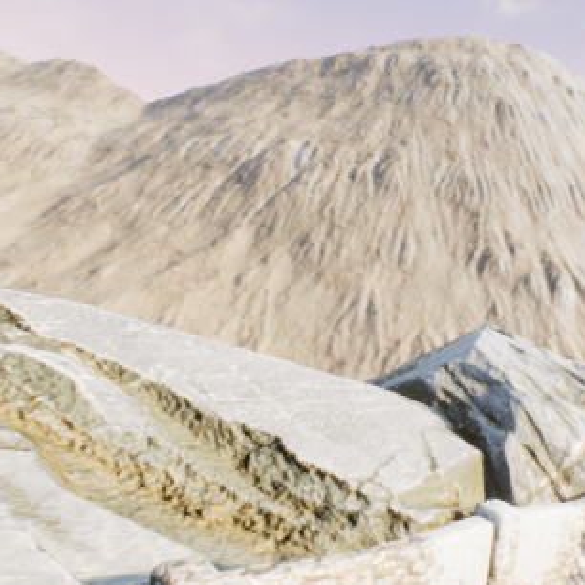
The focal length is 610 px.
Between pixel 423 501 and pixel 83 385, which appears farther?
pixel 423 501

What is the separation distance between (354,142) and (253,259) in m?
21.9

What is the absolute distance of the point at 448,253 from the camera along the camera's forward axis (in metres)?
51.9

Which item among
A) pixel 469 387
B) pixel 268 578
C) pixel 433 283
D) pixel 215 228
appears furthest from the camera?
pixel 215 228

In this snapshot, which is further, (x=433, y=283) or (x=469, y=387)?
(x=433, y=283)

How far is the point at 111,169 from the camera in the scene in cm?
7298

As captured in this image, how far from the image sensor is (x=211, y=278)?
50.2m

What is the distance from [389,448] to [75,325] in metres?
7.71

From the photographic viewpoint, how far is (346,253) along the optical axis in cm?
5197

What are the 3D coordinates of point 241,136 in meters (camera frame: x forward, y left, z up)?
(71.18, 5.45, 18.08)

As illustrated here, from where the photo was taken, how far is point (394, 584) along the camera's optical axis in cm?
1011

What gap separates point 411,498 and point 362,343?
29903 mm

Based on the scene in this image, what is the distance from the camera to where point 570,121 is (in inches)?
2879

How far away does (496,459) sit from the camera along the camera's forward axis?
1616 cm

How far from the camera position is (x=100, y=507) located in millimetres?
10474

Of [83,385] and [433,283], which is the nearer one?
[83,385]

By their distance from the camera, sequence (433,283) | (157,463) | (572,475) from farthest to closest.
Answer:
(433,283) → (572,475) → (157,463)

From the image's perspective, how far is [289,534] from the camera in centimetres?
1251

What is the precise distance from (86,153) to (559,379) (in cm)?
7035

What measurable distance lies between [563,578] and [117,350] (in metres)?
10.9

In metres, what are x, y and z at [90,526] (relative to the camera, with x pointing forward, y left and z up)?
(10.08, 2.88, -3.43)

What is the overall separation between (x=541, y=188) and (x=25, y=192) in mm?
52832

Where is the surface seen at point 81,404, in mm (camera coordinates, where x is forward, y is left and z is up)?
(12905, 3927, -2091)
